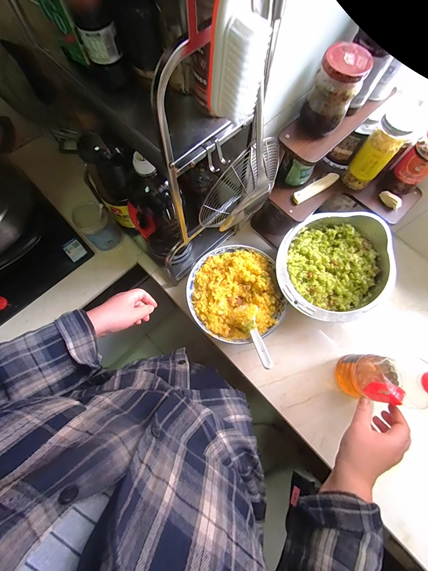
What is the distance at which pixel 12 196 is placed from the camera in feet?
1.749

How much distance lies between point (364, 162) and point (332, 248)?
190 mm

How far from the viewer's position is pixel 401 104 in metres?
0.505

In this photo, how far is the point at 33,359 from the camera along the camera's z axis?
0.326 m

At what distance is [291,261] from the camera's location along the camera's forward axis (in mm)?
544

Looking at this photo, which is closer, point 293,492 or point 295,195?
point 293,492

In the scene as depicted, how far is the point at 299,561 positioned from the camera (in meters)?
0.299

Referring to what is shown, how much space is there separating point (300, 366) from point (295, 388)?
0.049 meters

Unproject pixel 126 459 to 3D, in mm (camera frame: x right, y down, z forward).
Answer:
(-73, 144, 197)

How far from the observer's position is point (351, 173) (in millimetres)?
513

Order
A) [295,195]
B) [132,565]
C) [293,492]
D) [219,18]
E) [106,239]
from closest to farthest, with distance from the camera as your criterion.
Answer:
[132,565] → [219,18] → [293,492] → [295,195] → [106,239]

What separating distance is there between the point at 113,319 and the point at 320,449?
500mm

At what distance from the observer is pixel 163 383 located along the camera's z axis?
0.320 meters

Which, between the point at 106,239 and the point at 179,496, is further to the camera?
the point at 106,239

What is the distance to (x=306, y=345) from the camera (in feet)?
1.865

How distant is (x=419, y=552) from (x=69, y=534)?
0.710 metres

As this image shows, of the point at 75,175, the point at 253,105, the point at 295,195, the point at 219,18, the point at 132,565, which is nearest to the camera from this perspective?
the point at 132,565

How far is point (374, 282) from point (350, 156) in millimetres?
283

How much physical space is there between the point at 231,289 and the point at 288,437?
981mm

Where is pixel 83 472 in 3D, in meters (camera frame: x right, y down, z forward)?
(-0.096, 0.138, 0.176)

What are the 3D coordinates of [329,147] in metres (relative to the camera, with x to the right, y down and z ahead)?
(0.199, -0.237, 0.408)

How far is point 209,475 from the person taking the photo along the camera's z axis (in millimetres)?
229

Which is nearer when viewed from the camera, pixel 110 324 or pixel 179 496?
pixel 179 496
